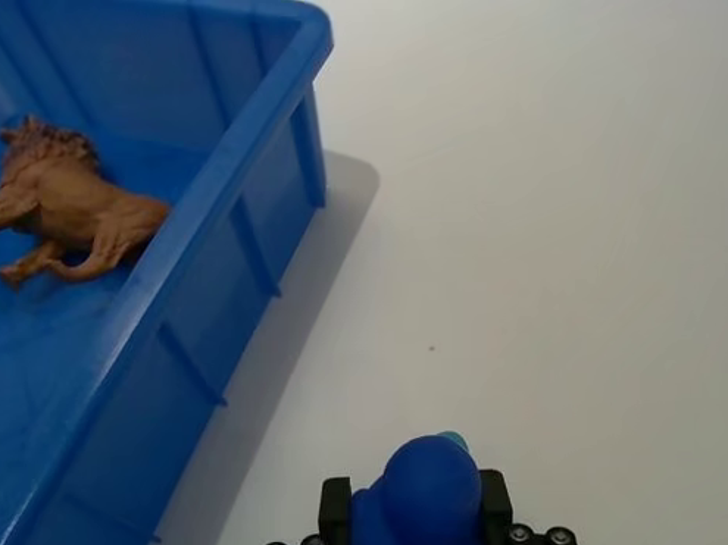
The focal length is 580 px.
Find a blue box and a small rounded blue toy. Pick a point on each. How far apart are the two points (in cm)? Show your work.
Blue box: pixel (244, 160), depth ≈ 16.1 cm
Small rounded blue toy: pixel (418, 532), depth ≈ 15.3 cm
Gap in the image plane ≈ 11.2 cm
Depth gap = 16.1 - 15.3 = 0.8 cm
Total distance = √(gap in the image plane² + depth gap²) = √(11.2² + 0.8²) = 11.2 cm
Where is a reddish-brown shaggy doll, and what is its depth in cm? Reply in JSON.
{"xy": [58, 201], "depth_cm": 20.8}
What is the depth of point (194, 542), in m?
0.18
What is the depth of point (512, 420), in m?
0.19
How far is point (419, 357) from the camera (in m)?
0.21
